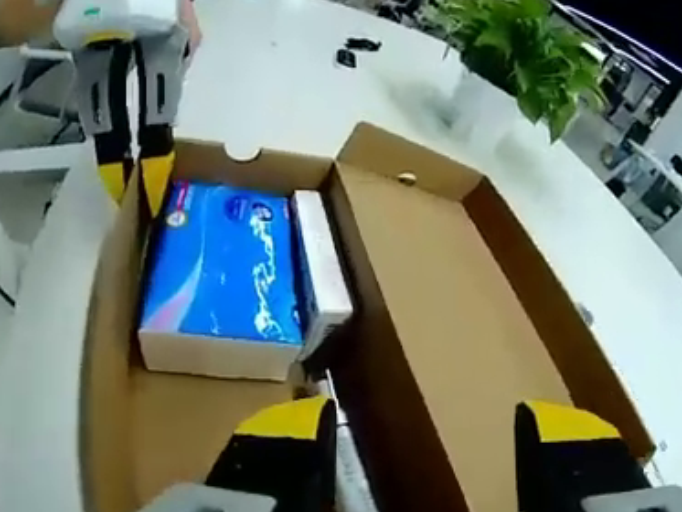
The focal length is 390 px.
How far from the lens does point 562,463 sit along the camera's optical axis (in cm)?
6.8

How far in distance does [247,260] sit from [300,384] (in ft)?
0.313

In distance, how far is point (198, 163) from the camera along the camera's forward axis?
27.1 centimetres

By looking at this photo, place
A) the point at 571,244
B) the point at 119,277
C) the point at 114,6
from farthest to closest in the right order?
the point at 571,244 → the point at 119,277 → the point at 114,6

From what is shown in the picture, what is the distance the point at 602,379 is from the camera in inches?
8.91

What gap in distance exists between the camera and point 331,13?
1256mm

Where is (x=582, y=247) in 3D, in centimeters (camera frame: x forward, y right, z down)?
(58.6, 42.3, -1.0)

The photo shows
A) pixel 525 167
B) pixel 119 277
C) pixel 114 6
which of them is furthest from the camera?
pixel 525 167

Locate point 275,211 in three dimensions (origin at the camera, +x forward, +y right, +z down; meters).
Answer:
(0.291, -0.051, -0.033)

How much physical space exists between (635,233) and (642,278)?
25.7 centimetres

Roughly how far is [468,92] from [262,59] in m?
0.414

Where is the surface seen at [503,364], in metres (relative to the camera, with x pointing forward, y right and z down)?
(0.233, 0.105, 0.074)

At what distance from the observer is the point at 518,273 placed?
0.307 metres

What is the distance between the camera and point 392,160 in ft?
1.050

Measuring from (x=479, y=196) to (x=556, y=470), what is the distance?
0.325 metres

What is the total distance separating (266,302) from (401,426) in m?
0.107

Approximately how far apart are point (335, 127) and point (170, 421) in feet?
1.552

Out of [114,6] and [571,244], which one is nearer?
[114,6]

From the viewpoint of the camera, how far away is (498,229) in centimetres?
33.5

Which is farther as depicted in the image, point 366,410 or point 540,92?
point 540,92

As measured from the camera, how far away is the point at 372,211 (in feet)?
0.922

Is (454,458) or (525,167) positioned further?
(525,167)

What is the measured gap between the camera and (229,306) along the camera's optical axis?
219 millimetres
